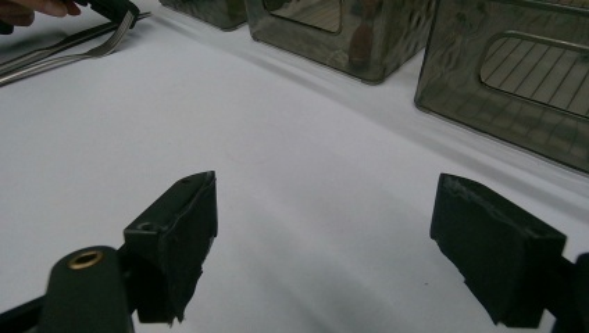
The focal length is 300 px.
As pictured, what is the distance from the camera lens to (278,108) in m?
0.221

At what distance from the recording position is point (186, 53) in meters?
0.296

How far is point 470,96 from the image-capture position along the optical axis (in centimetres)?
17.8

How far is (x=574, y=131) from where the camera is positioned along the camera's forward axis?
0.493ft

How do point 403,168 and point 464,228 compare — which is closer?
point 464,228

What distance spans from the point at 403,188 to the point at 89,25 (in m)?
0.419

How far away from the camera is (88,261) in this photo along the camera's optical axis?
0.198 feet

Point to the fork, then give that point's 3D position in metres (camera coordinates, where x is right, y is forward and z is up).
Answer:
[99, 50], at (-0.204, 0.314, 0.122)

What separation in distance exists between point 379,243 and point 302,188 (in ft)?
0.169

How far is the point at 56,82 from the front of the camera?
0.929 ft

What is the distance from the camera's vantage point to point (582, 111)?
0.605ft

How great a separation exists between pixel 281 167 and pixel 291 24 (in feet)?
0.445

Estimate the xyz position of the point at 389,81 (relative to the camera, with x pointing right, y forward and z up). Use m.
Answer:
(0.073, 0.231, 0.066)

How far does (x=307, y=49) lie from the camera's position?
254 millimetres

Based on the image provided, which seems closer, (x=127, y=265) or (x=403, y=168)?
(x=127, y=265)

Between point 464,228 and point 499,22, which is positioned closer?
point 464,228

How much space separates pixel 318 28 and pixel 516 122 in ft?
0.487

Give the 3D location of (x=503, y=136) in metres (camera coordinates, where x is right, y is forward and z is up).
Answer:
(0.124, 0.178, 0.018)
